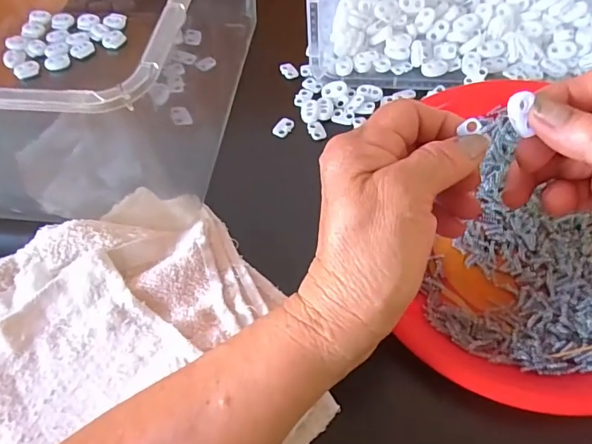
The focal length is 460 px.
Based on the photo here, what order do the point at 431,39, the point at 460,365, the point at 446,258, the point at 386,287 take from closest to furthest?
the point at 386,287, the point at 460,365, the point at 446,258, the point at 431,39

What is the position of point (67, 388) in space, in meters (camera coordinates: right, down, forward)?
(-0.134, 0.098, 0.273)

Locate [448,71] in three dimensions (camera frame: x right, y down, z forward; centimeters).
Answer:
(12.9, -12.7, 38.7)

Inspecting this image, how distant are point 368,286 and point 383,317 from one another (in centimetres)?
1.5

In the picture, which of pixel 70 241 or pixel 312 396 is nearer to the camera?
pixel 312 396

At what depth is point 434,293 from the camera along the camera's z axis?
29.4 cm

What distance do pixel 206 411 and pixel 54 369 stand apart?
13.1 cm

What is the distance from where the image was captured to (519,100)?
0.729ft

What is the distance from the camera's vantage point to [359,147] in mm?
207

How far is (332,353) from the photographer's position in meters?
0.202

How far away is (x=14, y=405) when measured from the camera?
0.271 meters

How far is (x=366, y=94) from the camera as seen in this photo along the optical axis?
39.1cm

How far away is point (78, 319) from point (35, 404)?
52mm

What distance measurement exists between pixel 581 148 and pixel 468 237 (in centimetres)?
11.2

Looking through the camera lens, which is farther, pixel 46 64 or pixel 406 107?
pixel 46 64

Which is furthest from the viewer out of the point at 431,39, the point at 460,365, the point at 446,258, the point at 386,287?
the point at 431,39

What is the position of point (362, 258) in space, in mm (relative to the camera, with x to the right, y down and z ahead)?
(29, 16, 198)

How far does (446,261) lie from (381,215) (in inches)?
5.11

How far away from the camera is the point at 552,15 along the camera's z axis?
386mm

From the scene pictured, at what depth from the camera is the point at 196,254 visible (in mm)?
310

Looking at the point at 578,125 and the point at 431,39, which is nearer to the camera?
the point at 578,125

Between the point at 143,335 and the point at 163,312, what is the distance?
0.019 m

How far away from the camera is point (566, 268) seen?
0.943 ft
